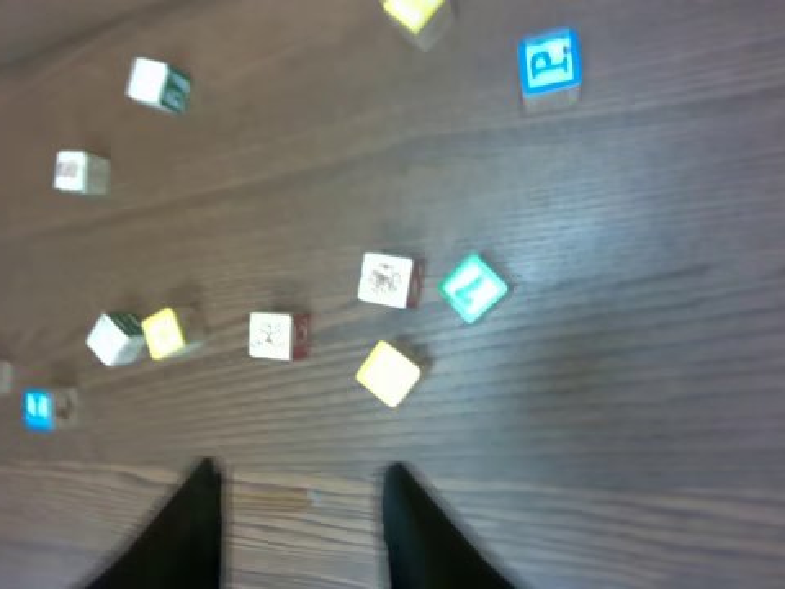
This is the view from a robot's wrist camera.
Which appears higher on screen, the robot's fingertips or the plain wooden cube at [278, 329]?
In the shot, the plain wooden cube at [278, 329] appears higher than the robot's fingertips.
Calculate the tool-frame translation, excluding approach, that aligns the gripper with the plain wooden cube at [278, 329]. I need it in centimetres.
The sideways and vertical offset from the gripper's axis to the plain wooden cube at [278, 329] is 2.6 centimetres left and 9.6 centimetres down.
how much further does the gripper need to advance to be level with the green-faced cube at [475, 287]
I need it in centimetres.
The remaining forward travel before the fingers are even with the green-faced cube at [475, 287] is 20.1 centimetres.
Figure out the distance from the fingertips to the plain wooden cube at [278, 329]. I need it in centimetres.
The gap between the jaw tips and the plain wooden cube at [278, 329] is about 25.7 centimetres.
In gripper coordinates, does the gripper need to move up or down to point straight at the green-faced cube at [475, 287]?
In gripper coordinates, the vertical direction toward the green-faced cube at [475, 287] is down.
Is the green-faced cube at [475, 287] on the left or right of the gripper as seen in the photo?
To bring the tool in line with the green-faced cube at [475, 287], nudge it right.
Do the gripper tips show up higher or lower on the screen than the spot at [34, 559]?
The gripper tips are higher in the picture.
